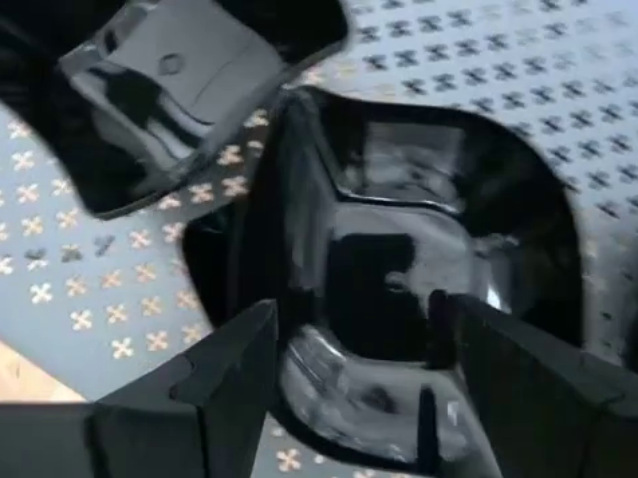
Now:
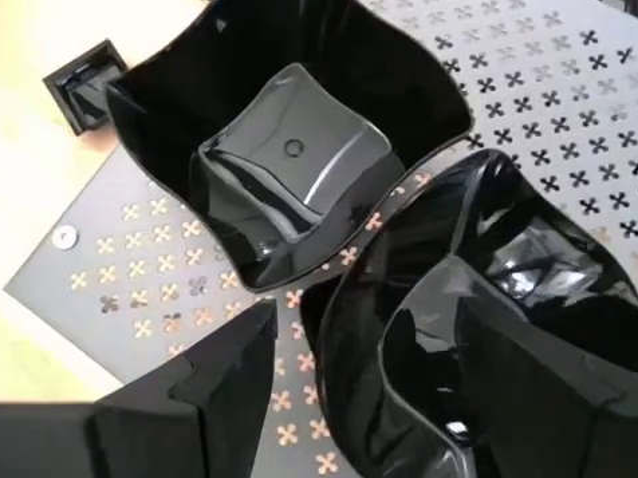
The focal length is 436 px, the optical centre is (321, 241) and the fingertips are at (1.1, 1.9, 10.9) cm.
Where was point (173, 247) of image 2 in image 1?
[36, 175]
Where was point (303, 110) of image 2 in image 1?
[185, 19]
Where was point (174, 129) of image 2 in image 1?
[28, 38]
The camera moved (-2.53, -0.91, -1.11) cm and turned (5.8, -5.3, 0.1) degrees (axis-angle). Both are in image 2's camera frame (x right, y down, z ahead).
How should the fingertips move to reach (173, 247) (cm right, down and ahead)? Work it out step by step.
In image 1: (36, 175)
Lens distortion: small
Without the rotation = (36, 175) rotated by (-5.8, 5.3, -0.1) degrees = (93, 222)
Parallax in x = 93 - 173 = -80 px
Pixels from centre = 93 - 321 = -228 px
Depth = (focal length * move right - pixels from centre * move ahead) / parallax = (436 * (-2.53) - (-228) * (-1.11)) / (-80) = (-1103.08 - 253.08) / (-80) = -1356.16 / (-80) = 17.0 cm
Right of the camera = (x - centre x) * depth / focal length = (173 - 321) * 17.0 / 436 = -5.8 cm
Down from the camera = (y - centre y) * depth / focal length = (247 - 241) * 17.0 / 436 = 0.2 cm
Offset = (right, down, depth) - fingertips = (-5.8, 0.2, 17.0) - (1.1, 1.9, 10.9) = (-6.9, -1.7, 6.1) cm
Is that point where the fingertips would close? no
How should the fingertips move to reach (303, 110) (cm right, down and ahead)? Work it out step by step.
In image 1: (185, 19)
Lens distortion: small
Without the rotation = (185, 19) rotated by (-5.8, 5.3, -0.1) degrees = (233, 77)
Parallax in x = 233 - 303 = -70 px
Pixels from centre = 233 - 321 = -88 px
Depth = (focal length * move right - pixels from centre * move ahead) / parallax = (436 * (-2.53) - (-88) * (-1.11)) / (-70) = (-1103.08 - 97.68) / (-70) = -1200.76 / (-70) = 17.2 cm
Right of the camera = (x - centre x) * depth / focal length = (303 - 321) * 17.2 / 436 = -0.7 cm
Down from the camera = (y - centre y) * depth / focal length = (110 - 241) * 17.2 / 436 = -5.2 cm
Offset = (right, down, depth) - fingertips = (-0.7, -5.2, 17.2) - (1.1, 1.9, 10.9) = (-1.8, -7.1, 6.3) cm
Is that point where the fingertips would close? no
